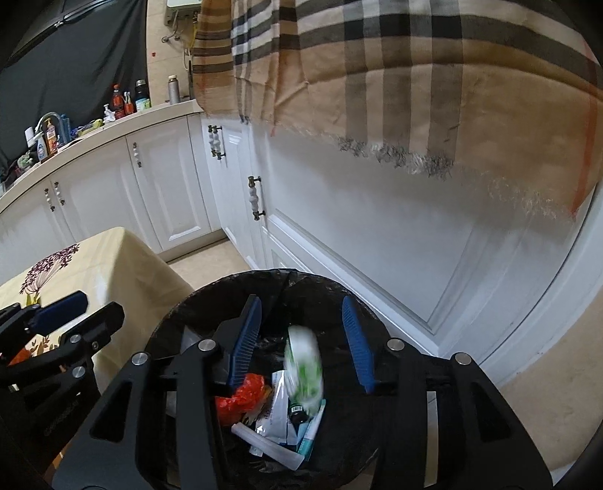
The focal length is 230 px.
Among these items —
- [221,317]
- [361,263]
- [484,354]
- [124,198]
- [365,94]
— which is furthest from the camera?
[124,198]

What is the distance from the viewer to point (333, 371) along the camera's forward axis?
0.799ft

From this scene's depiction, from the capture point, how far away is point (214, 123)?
2.250ft

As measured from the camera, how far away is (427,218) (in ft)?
0.700

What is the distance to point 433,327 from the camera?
25.2 cm

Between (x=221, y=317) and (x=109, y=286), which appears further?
(x=221, y=317)

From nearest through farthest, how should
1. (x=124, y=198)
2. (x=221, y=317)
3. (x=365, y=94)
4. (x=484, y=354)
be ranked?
(x=365, y=94)
(x=484, y=354)
(x=221, y=317)
(x=124, y=198)

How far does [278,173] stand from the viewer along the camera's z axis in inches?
17.47

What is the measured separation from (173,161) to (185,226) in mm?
347

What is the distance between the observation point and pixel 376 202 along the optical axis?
268 mm

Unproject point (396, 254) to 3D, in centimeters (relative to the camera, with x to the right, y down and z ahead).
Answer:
(11.5, 1.4, 27.0)

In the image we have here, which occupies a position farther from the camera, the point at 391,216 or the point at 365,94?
the point at 391,216

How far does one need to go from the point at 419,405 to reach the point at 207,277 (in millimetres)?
1098

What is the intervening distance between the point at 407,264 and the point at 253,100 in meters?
0.309

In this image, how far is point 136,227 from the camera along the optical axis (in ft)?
2.997

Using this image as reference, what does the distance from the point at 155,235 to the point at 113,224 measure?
0.241 m

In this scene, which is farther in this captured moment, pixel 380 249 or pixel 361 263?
pixel 361 263

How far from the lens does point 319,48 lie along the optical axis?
0.540 ft

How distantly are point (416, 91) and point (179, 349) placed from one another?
1.139 feet

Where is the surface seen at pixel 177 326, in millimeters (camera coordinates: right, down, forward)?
(-153, 103, 240)

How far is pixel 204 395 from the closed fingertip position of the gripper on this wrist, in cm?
8.3

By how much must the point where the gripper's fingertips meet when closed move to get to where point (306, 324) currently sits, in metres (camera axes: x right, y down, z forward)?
(0.005, 0.077, 0.182)

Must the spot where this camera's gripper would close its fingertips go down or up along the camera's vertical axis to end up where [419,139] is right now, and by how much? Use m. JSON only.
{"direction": "up", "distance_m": 0.113}

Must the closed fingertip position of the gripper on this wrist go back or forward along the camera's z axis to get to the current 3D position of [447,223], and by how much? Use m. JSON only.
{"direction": "forward", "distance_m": 0.067}

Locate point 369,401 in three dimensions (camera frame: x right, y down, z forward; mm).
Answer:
(67, 158, 185)

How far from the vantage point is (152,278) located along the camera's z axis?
0.300 meters

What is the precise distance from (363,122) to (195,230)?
1.141 metres
